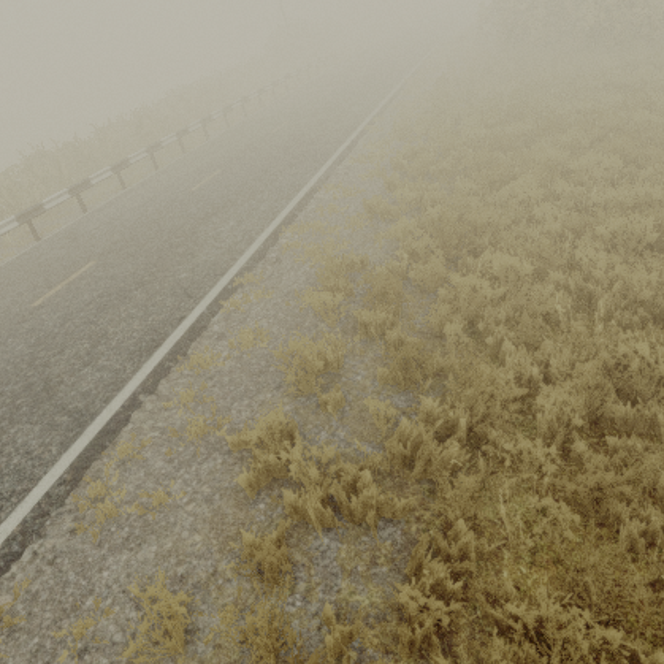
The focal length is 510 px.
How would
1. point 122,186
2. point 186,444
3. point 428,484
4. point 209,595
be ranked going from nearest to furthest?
point 209,595, point 428,484, point 186,444, point 122,186

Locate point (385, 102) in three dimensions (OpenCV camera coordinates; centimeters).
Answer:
(200, -876, 1874)

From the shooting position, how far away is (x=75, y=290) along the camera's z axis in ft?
30.1

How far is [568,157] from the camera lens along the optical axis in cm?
962

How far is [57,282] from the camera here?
972 cm

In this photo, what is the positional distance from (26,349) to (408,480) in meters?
6.25

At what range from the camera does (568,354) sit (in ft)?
17.0

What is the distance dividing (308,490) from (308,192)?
844 cm

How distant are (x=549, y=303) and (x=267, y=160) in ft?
35.5

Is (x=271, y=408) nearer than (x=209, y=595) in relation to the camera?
No

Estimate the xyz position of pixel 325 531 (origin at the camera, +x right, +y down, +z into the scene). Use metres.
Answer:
(-0.07, 1.62, 4.32)

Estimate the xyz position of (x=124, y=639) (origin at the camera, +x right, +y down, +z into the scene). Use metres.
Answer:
(-1.56, 2.28, 3.90)

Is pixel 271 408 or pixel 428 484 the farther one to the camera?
pixel 271 408

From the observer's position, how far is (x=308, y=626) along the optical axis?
3734 mm

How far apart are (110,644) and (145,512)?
114 cm

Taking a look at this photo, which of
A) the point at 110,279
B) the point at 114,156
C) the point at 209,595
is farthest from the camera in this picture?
the point at 114,156

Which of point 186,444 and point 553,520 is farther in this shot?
point 186,444

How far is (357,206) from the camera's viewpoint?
1045 cm

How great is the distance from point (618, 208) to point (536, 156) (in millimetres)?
2466

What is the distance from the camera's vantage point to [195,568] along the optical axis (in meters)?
4.27

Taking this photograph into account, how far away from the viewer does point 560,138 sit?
32.9 feet

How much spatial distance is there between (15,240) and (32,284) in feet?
18.8
